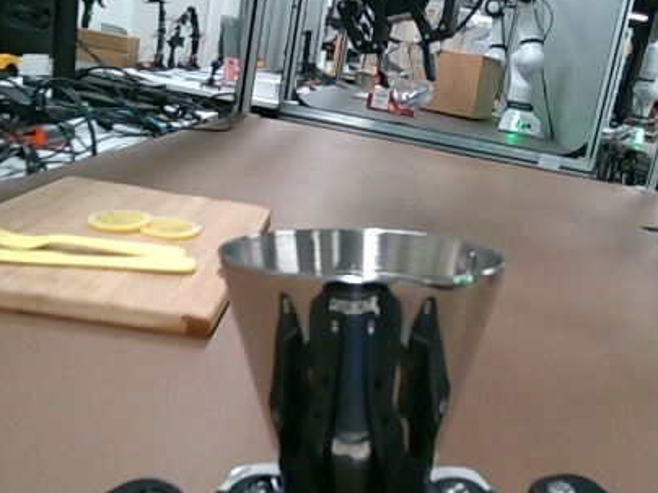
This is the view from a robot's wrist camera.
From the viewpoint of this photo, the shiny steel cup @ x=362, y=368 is 86 mm away.
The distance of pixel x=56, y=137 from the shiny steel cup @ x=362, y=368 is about 1024 mm.
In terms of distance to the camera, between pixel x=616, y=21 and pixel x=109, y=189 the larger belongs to pixel x=616, y=21.
